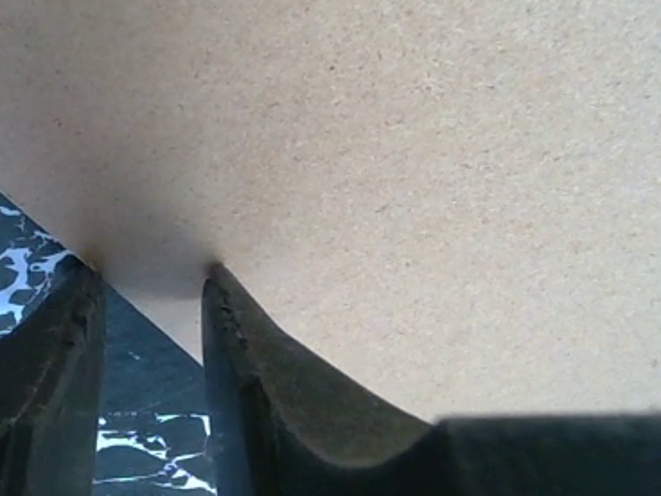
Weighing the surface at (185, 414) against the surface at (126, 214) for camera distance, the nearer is the surface at (126, 214).
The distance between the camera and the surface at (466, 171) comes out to 13.8 cm.
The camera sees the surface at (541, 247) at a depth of 16.3 cm.
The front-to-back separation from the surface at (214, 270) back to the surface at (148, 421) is 5.2 cm.
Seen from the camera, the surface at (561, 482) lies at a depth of 3.5 cm.
